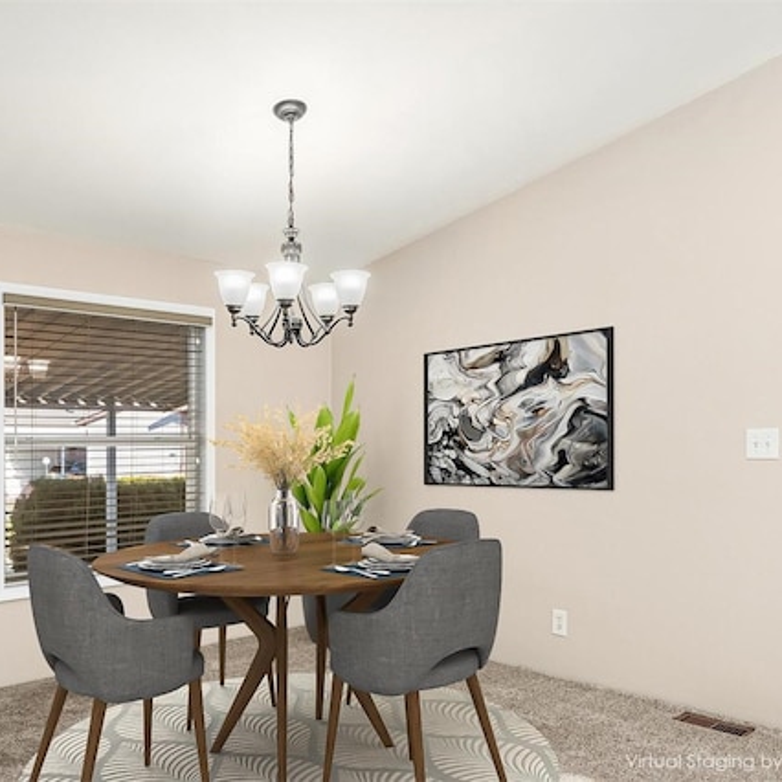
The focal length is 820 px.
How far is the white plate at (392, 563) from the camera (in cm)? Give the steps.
Endpoints: (359, 563), (417, 560)
True size ≈ 19.1 cm
Apparent size = √((417 − 359)² + (563 − 560)²) = 58 px
Depth = focal length × true size / apparent size = 820 × 19.1 / 58 = 270.0 cm
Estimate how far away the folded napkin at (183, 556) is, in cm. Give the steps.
Endpoints: (141, 560), (215, 551)
True size ≈ 25.6 cm
Apparent size = √((215 − 141)² + (560 − 551)²) = 75 px
Depth = focal length × true size / apparent size = 820 × 25.6 / 75 = 279.9 cm
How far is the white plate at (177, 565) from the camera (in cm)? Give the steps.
Endpoints: (130, 565), (213, 565)
True size ≈ 27.0 cm
Apparent size = 213 − 130 = 83 px
Depth = focal length × true size / apparent size = 820 × 27.0 / 83 = 266.7 cm
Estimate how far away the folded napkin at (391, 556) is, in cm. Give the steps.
Endpoints: (360, 549), (418, 557)
True size ≈ 20.0 cm
Apparent size = √((418 − 360)² + (557 − 549)²) = 59 px
Depth = focal length × true size / apparent size = 820 × 20.0 / 59 = 278.0 cm
